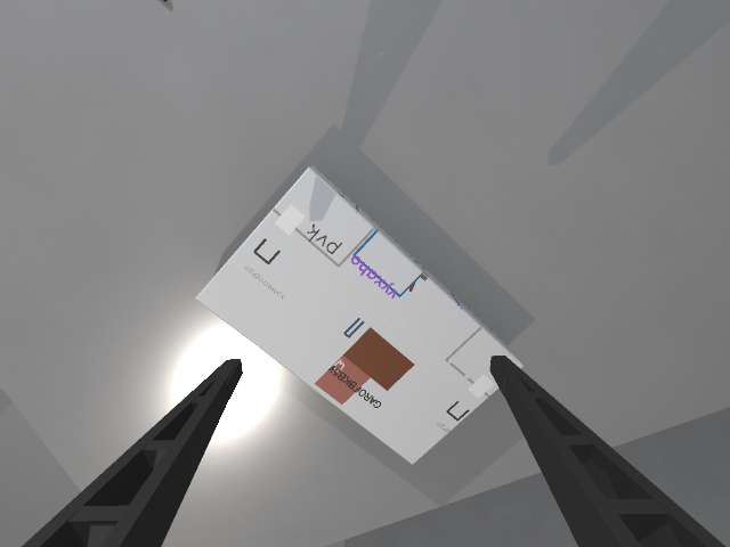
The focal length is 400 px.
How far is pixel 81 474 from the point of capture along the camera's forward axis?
0.256 meters

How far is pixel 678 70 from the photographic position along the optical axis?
20.2 centimetres

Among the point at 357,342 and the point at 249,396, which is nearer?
the point at 357,342

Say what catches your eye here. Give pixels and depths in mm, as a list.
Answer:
- box [357, 318]: 205 mm

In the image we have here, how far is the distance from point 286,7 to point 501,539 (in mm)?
709

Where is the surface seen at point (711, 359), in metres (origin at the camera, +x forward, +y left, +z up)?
(0.250, -0.215, -0.054)

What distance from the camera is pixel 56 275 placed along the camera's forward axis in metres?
0.219

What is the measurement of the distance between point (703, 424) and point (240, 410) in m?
0.756

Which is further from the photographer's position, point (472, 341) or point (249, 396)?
point (249, 396)

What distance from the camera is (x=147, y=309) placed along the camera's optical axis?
0.226 m

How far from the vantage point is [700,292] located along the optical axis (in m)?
0.237

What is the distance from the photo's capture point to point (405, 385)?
8.57 inches

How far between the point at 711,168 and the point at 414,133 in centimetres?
16.2

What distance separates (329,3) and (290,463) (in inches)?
10.24

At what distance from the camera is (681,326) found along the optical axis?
24.3cm

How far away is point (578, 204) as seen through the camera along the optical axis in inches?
8.63

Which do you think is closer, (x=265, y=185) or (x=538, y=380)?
(x=265, y=185)

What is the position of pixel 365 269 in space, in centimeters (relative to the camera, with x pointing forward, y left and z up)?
(19.8, 0.0, 0.2)
